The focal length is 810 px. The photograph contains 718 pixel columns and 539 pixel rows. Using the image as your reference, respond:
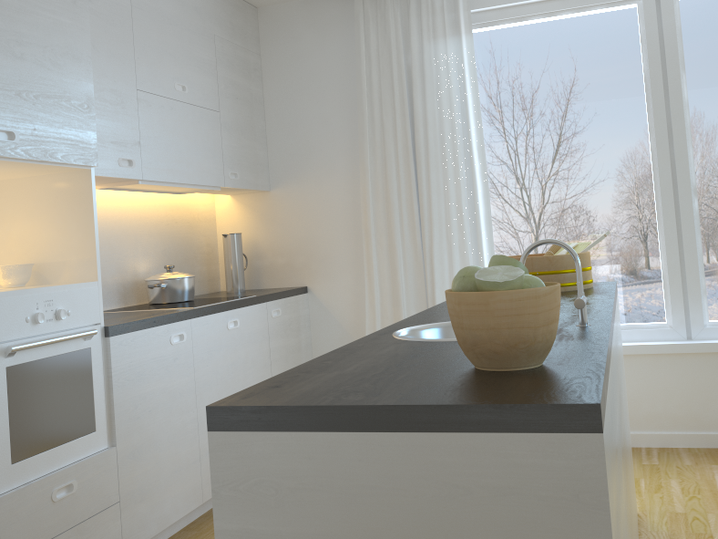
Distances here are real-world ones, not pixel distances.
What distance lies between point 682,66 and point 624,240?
3.21 feet

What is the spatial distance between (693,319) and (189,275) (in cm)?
266

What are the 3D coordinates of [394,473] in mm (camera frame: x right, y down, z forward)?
(51, 297, 1205)

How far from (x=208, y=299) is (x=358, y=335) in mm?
1023

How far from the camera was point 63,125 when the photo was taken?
2.82 m

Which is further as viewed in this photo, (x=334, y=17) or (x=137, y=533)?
(x=334, y=17)

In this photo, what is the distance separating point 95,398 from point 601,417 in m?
2.28

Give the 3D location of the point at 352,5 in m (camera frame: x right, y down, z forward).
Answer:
(-0.04, -1.58, 4.74)

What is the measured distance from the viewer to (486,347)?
1.40m

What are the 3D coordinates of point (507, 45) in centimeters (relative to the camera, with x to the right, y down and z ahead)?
(85, -128, 456)

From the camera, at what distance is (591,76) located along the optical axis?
14.5 feet

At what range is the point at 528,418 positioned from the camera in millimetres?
1140

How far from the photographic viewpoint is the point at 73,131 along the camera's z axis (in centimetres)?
287

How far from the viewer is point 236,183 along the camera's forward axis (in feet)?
14.9

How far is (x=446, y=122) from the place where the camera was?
4.51m

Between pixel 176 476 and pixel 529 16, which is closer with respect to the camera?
pixel 176 476

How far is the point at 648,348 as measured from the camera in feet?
14.1

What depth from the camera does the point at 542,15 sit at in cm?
448

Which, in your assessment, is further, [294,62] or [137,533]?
[294,62]

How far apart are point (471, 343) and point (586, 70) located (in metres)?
3.43

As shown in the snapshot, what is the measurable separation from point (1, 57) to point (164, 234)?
6.66 feet

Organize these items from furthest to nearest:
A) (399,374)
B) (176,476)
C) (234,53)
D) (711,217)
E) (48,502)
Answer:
(234,53) > (711,217) > (176,476) > (48,502) > (399,374)

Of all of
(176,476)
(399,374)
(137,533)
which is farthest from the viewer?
(176,476)
